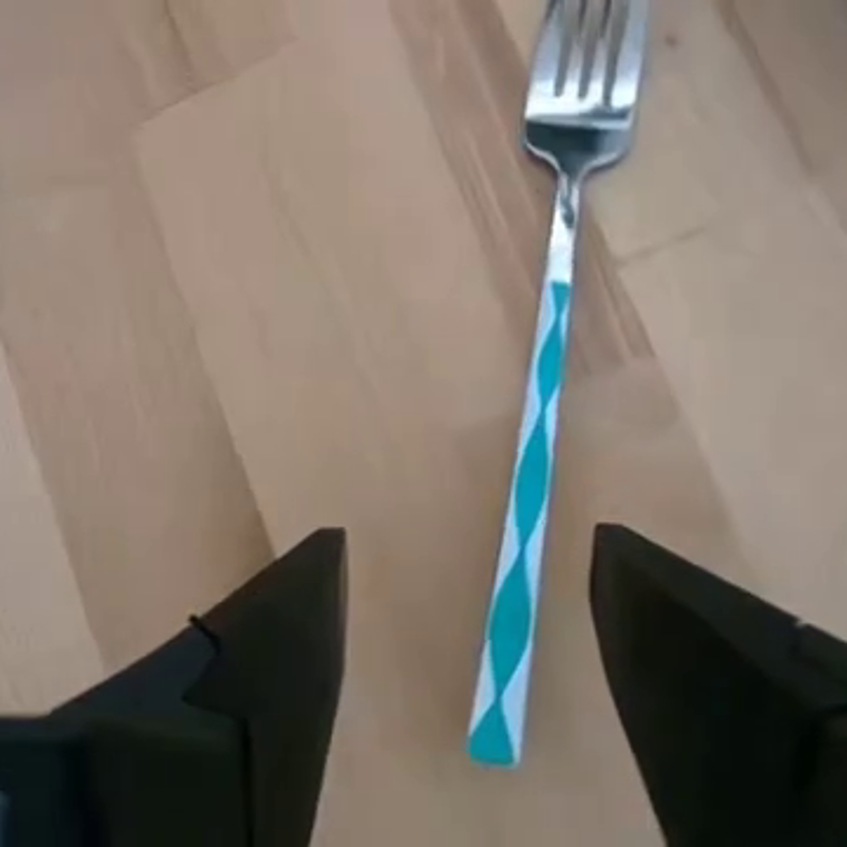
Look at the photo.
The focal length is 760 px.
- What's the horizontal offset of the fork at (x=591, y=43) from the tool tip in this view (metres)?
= right: 0.031
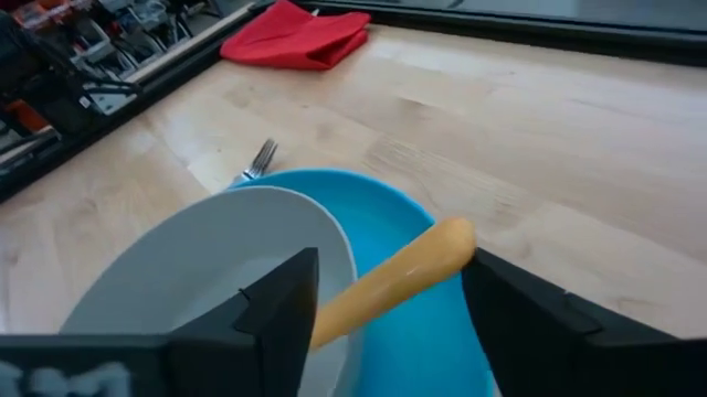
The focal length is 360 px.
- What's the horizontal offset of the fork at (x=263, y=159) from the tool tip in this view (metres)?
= left: 0.094
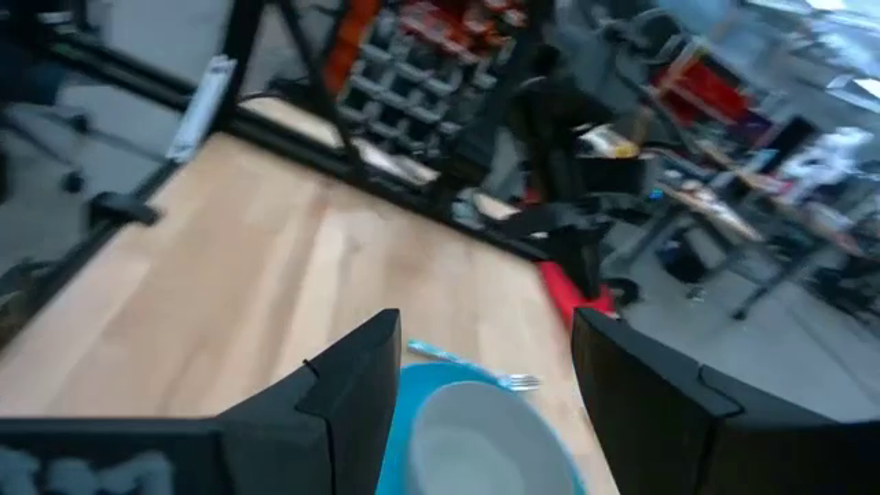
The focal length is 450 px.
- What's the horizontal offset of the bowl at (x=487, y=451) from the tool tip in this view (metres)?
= right: 0.033
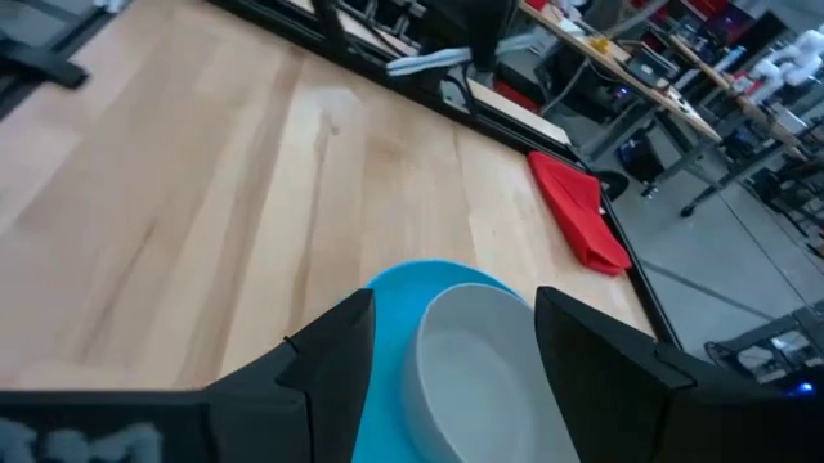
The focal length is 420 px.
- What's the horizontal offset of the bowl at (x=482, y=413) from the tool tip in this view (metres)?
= right: 0.043
